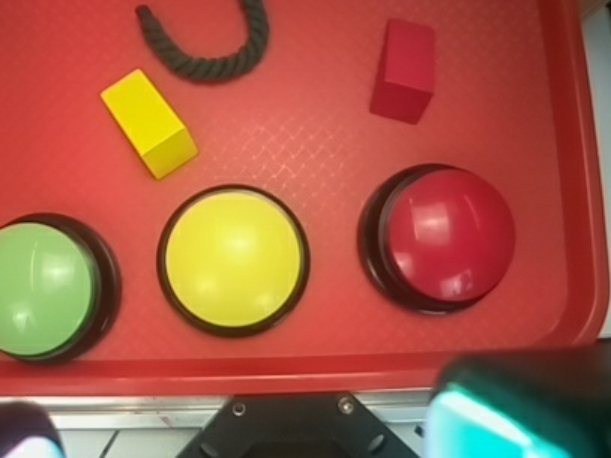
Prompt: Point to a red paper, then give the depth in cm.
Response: This image doesn't seem to have a red paper in it.

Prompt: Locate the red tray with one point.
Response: (547, 68)

